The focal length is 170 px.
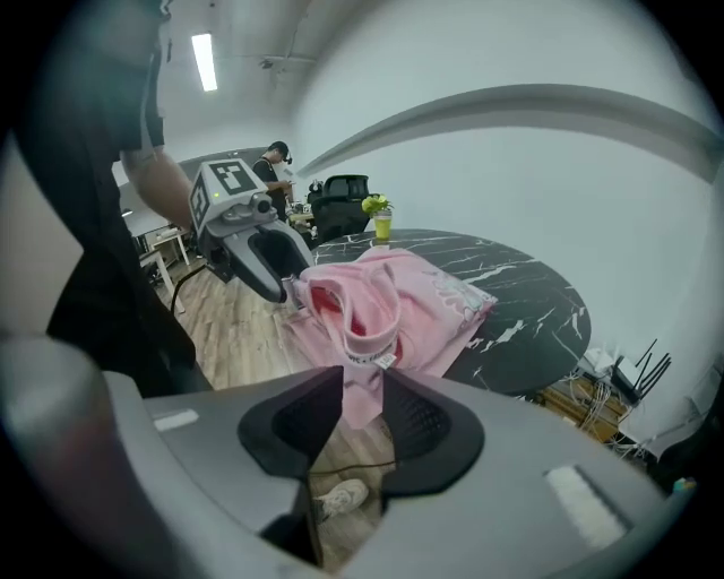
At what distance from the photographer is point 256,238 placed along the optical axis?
7.30 inches

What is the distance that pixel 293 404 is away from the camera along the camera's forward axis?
0.06 meters

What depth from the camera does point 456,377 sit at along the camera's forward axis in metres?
0.16

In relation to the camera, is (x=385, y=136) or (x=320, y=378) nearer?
(x=320, y=378)

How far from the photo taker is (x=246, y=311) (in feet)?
4.69

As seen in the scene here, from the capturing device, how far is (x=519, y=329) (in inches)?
7.91

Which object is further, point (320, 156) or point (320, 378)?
point (320, 156)

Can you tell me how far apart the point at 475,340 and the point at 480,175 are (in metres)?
1.05

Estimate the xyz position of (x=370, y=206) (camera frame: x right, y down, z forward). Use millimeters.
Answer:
(16, -304, 619)

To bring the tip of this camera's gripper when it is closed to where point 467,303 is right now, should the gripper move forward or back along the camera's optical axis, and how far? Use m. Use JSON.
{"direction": "forward", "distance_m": 0.075}

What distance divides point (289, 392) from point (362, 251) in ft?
1.56

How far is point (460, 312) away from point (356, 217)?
3.979 ft

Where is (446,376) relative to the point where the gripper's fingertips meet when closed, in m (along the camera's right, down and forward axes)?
(0.092, 0.043, 0.052)

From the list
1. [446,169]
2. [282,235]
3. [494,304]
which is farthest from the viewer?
[446,169]

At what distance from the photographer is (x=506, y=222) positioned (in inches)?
29.33

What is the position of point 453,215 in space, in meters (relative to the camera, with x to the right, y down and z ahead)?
(0.574, -0.465, 1.010)

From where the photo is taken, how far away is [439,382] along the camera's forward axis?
0.08 metres

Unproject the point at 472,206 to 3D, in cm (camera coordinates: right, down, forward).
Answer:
(64.2, -48.0, 88.1)

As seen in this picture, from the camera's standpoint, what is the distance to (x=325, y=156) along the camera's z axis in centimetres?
208.4

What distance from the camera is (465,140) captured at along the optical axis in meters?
0.75

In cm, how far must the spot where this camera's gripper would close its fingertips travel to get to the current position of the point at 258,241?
19.1

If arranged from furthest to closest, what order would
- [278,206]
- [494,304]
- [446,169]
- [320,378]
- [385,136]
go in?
[278,206] > [385,136] > [446,169] > [494,304] > [320,378]

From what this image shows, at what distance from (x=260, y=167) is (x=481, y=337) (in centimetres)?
208.5

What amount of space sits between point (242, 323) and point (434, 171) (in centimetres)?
193.7

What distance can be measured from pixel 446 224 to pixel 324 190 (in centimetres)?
86.1

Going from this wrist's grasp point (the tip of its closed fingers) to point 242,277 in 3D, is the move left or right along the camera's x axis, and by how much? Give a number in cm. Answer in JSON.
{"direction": "left", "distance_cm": 13.2}

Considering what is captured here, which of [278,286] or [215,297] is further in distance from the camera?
[215,297]
